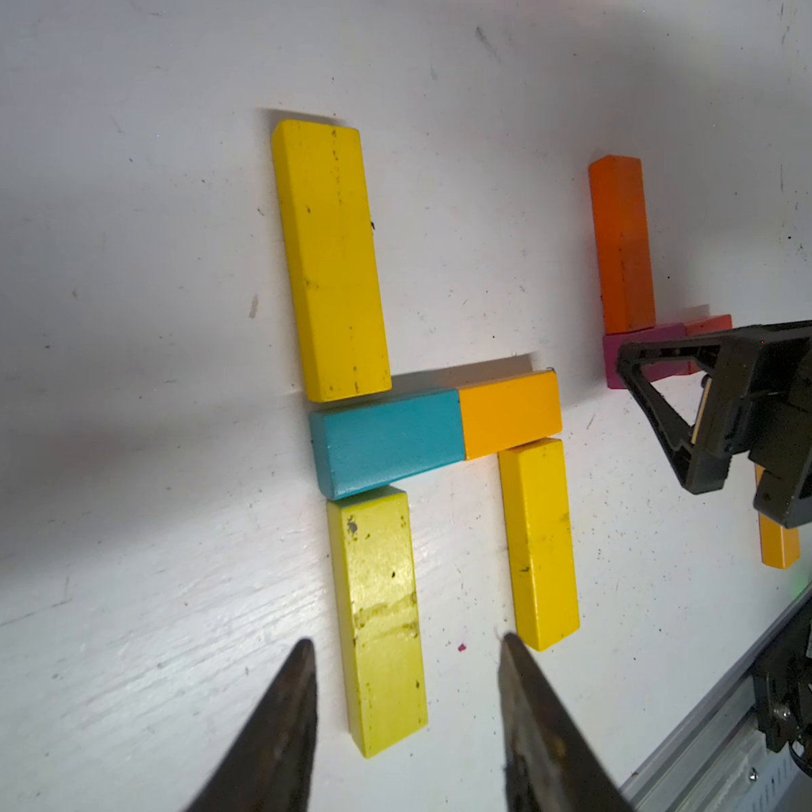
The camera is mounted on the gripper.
Q1. What's the camera's distance to the teal rectangular block located at (386, 441) (cm)? Return JSON.
A1. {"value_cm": 17.1}

Q2. What does the teal rectangular block located at (386, 441) measure lengthwise (cm)? Return JSON.
A2. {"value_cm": 6.1}

Q3. I'm curious how wide the long yellow plank located at (535, 480) is. In cm, please. Return JSON.
A3. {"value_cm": 3.1}

Q4. Please tell me how long the long yellow plank located at (535, 480) is. In cm, please. Return JSON.
A4. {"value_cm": 9.2}

Q5. how wide the yellow block located at (319, 150) is (cm)? Return JSON.
A5. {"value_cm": 3.1}

Q6. Quick check: width of the teal rectangular block located at (386, 441) (cm)? Return JSON.
A6. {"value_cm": 2.9}

Q7. Please tell me whether the long yellow plank located at (535, 480) or the yellow block located at (319, 150) is farther from the camera. Return JSON.
A7. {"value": "long yellow plank"}

